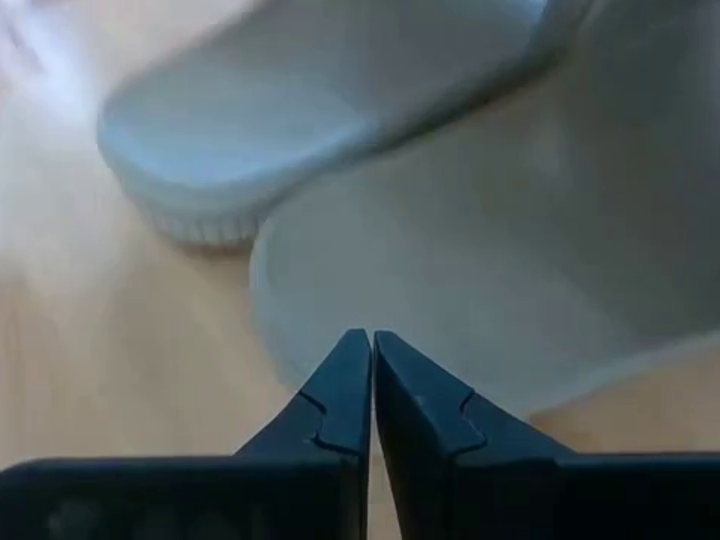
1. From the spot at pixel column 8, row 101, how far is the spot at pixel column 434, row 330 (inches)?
Estimated: 8.2 inches.
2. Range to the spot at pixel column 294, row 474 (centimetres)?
3.4 centimetres from the camera.
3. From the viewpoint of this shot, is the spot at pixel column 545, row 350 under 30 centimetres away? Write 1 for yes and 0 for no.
1
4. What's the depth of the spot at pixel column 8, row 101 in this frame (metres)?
0.201 metres or so.
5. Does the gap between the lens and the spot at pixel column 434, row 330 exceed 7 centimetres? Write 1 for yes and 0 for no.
1
